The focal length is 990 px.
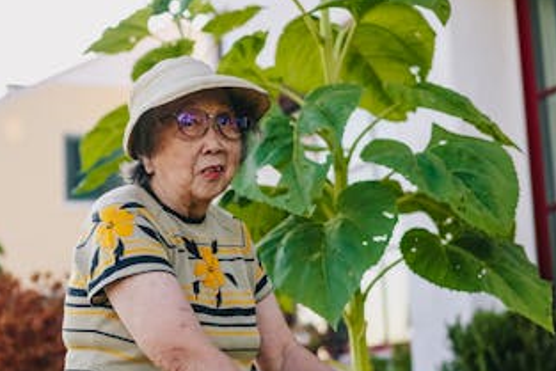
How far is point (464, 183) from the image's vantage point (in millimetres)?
2504

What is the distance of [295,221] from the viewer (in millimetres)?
2660

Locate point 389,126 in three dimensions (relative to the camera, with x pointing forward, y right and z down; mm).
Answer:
(5788, 643, -335)

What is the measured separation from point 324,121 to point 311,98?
142 millimetres

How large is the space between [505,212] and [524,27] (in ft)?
10.3

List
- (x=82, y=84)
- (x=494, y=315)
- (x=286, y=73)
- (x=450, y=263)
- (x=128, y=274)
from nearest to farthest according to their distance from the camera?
(x=128, y=274), (x=450, y=263), (x=286, y=73), (x=494, y=315), (x=82, y=84)

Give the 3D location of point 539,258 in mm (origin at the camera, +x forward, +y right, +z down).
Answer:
(5135, 1335, 376)

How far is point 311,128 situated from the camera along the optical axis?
2.38 m

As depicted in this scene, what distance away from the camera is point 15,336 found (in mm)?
6272

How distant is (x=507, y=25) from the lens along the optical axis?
5.42 m

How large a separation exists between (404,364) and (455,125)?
191 centimetres

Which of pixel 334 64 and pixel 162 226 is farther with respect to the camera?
pixel 334 64

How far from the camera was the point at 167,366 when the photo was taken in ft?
5.80

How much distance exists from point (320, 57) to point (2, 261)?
15.7 metres

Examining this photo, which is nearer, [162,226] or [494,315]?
[162,226]

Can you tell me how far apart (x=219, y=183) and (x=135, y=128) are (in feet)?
0.77

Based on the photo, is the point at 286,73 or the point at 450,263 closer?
the point at 450,263

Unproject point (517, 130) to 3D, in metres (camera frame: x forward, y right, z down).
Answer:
(5.34, 1.26, -0.29)

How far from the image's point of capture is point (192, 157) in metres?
2.12

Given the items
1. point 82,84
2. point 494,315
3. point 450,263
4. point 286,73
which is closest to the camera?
point 450,263

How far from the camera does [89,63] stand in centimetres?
1894

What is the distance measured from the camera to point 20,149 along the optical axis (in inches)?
696

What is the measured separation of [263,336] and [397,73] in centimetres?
119
